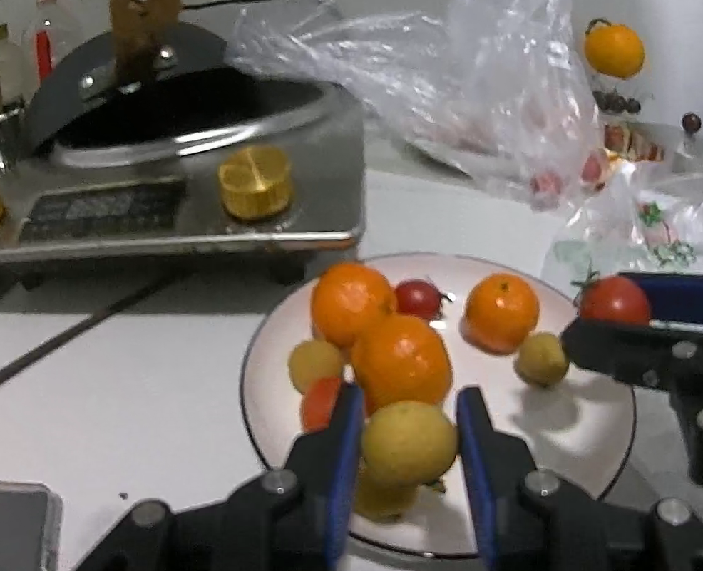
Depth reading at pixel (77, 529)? 0.143 meters
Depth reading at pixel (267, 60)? 0.379 meters
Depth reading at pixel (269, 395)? 0.182 meters
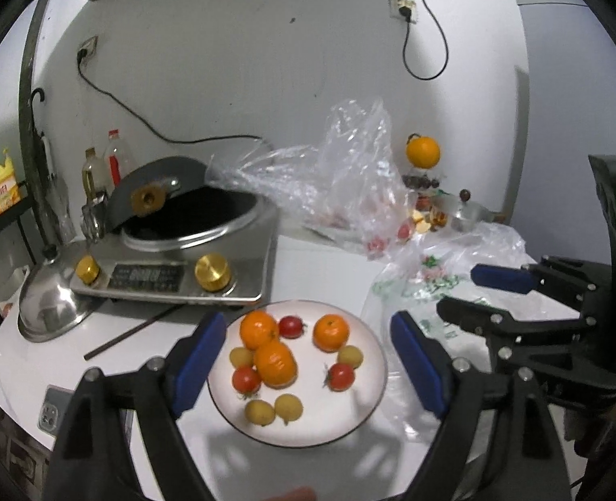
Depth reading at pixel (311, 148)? 0.506 meters
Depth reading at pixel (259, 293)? 0.261 meters
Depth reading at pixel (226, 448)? 0.162 meters
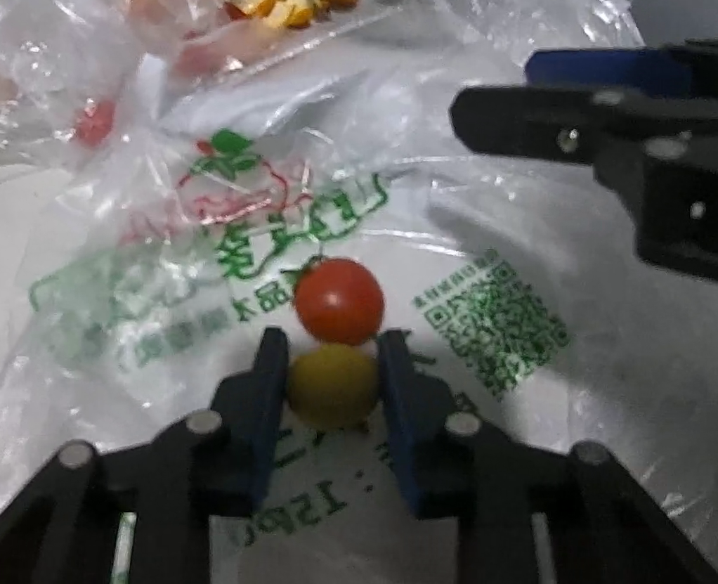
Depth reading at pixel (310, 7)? 0.290 meters
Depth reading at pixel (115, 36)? 0.167 meters
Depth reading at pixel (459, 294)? 0.156 meters
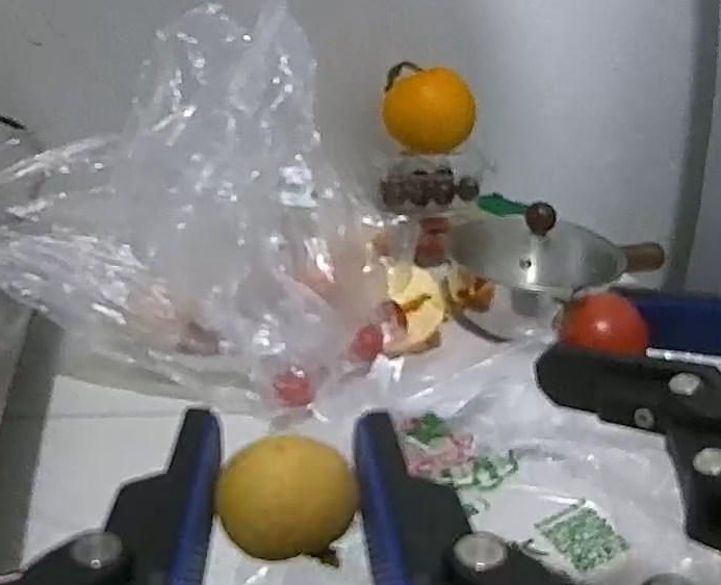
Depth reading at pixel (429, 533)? 0.089 meters
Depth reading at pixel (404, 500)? 0.097 meters
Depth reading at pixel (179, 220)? 0.378 meters
